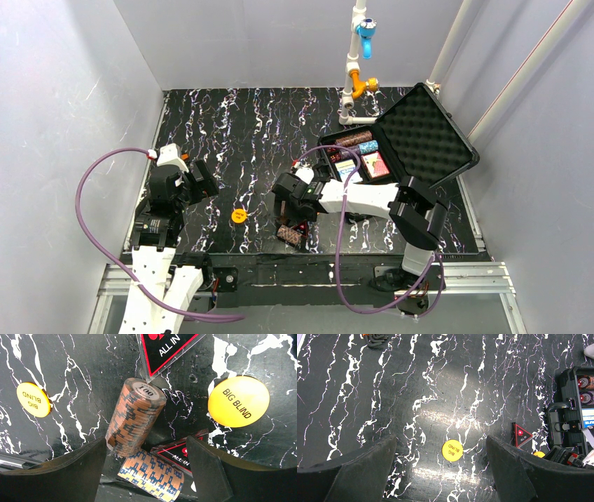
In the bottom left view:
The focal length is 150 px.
Distance from the claw tips to the brown chip roll at (134,416) is estimated at 3.3 cm.
